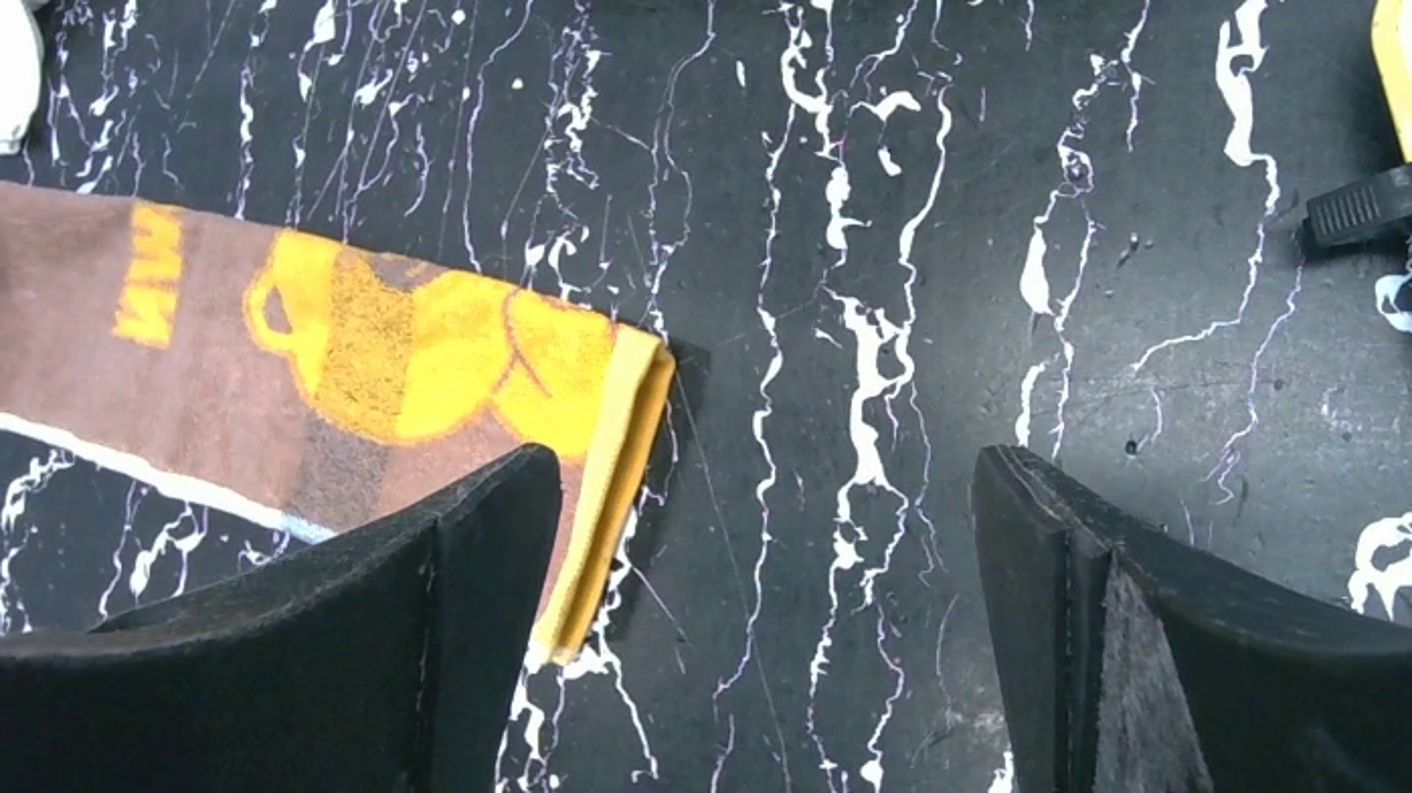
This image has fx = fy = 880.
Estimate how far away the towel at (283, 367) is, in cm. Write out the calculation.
Physical size ≈ 12.9 cm
Edges: (234, 512), (328, 238)
Size in the image = √((328 − 234)² + (512 − 238)²) = 290 px
Distance = focal length × physical size / size in the image = 880 × 12.9 / 290 = 39.1 cm
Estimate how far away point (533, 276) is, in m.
0.347
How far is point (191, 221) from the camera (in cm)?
41.6
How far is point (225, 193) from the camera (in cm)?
41.6
